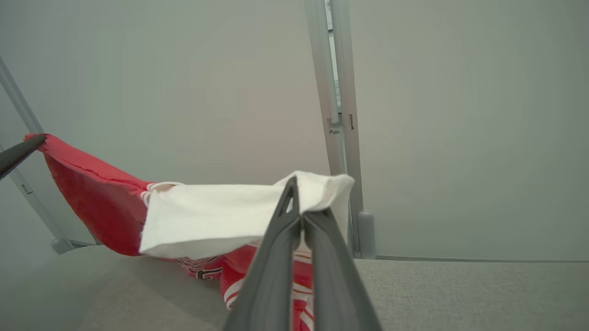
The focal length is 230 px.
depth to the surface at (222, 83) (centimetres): 42
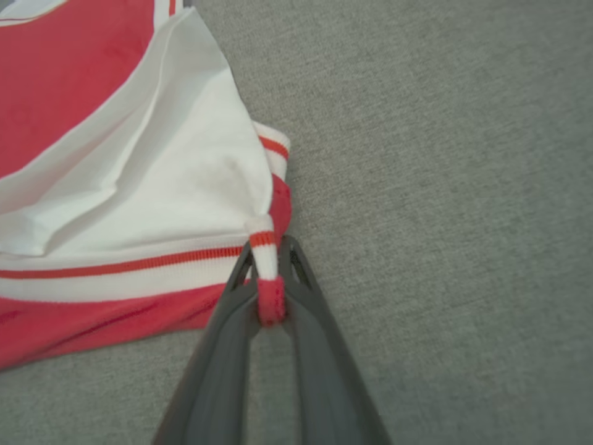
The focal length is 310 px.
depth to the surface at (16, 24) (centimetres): 16
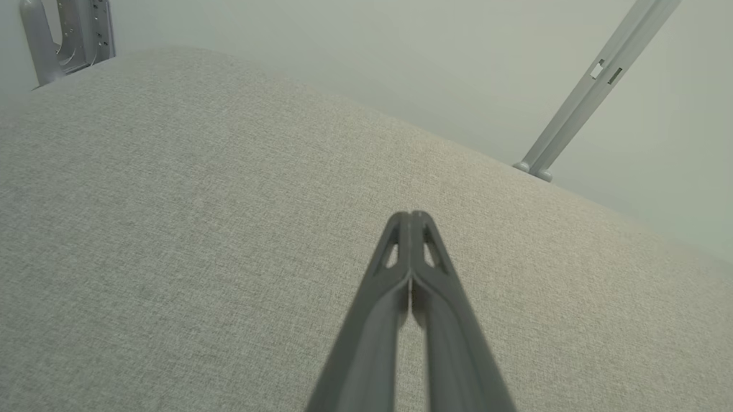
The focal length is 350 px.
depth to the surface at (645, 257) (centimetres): 39
